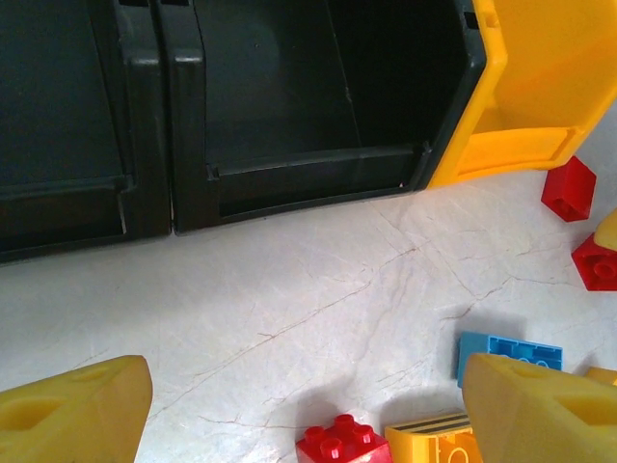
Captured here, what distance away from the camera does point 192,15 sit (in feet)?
0.32

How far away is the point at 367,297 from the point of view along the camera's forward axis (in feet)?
0.66

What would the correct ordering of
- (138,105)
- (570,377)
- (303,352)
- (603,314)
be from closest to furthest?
(570,377) < (138,105) < (303,352) < (603,314)

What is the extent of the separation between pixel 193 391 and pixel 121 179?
3.73 inches

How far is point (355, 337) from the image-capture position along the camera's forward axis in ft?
0.64

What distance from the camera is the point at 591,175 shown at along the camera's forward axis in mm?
278

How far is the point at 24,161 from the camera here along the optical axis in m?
0.14

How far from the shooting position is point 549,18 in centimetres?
22.5

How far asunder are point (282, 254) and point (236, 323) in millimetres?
39

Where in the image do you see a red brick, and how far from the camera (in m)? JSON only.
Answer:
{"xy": [339, 442], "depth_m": 0.158}

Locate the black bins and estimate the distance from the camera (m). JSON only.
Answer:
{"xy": [289, 116], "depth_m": 0.194}

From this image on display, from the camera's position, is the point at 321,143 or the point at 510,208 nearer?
the point at 321,143

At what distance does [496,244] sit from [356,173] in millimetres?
140

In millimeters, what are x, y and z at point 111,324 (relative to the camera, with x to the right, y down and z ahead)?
(-77, 37, 151)

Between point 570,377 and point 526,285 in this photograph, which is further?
point 526,285

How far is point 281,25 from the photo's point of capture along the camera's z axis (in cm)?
20.0

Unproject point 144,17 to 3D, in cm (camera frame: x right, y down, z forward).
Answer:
(-4.0, -5.4, 9.4)

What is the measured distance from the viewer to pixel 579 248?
0.922ft

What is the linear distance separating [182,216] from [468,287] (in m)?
0.18
